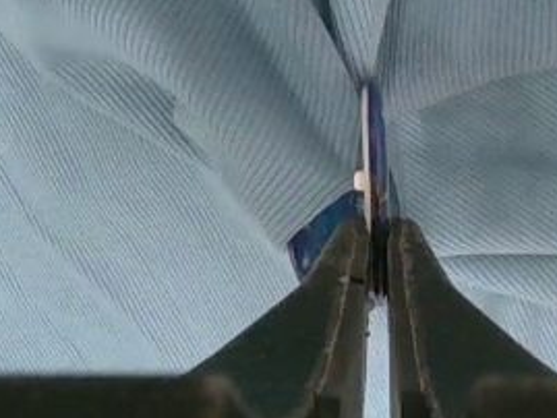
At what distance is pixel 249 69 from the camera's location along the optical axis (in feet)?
0.553

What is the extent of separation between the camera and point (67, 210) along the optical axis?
0.239 m

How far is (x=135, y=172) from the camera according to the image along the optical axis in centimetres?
22.5

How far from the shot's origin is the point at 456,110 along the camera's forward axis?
0.619 ft

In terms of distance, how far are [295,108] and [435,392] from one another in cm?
10.3

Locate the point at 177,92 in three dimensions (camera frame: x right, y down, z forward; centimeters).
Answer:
(-2.1, -2.4, 17.1)

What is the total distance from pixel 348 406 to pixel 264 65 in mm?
109

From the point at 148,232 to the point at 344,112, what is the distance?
0.089 metres

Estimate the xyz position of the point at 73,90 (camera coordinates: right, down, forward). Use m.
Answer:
(-0.048, -0.029, 0.199)

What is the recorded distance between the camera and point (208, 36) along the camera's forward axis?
16.8 centimetres

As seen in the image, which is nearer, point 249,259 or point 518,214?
point 518,214

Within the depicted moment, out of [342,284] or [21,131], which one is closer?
[342,284]

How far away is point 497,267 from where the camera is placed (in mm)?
193

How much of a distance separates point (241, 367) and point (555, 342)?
0.498 ft

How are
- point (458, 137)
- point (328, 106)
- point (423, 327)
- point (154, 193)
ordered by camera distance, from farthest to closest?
point (154, 193)
point (458, 137)
point (328, 106)
point (423, 327)

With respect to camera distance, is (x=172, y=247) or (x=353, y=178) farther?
(x=172, y=247)

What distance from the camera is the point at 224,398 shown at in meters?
0.036

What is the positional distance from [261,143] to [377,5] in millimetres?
37

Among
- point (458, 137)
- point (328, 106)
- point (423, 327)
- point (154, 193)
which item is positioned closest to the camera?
point (423, 327)

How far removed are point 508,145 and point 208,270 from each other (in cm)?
9.4

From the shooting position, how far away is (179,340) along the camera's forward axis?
253 millimetres

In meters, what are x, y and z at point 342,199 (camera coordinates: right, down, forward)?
(0.013, -0.002, 0.169)

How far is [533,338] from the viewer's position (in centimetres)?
21.5
